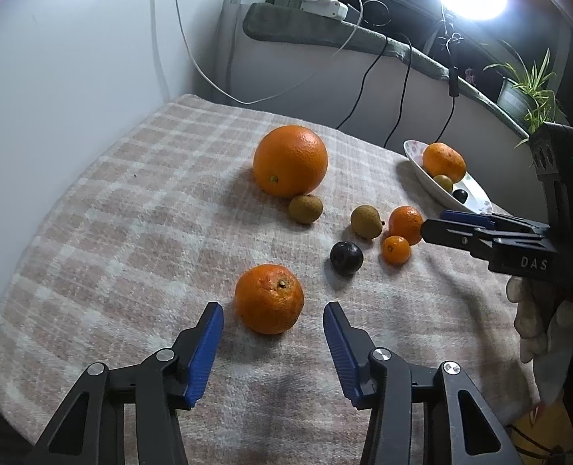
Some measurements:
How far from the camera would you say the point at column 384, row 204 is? 253 millimeters
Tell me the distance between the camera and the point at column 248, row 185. 219 millimeters
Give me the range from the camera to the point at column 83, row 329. 99 millimeters
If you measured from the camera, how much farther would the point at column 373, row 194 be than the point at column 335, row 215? 36 millimeters
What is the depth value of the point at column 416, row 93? 401 millimeters
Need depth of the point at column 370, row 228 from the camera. 197 millimeters
